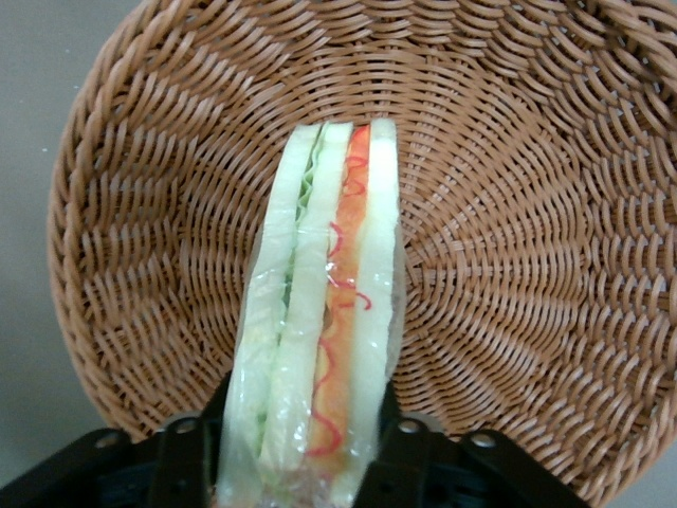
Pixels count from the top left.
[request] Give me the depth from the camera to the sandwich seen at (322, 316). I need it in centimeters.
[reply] 13.2 cm
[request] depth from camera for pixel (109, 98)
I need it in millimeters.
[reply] 162 mm
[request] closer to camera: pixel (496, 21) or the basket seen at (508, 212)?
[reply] Pixel (496, 21)
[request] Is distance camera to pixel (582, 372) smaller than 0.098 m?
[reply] No
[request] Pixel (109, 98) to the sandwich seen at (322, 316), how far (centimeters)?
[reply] 12.2 cm
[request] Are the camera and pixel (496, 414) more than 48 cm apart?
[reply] No
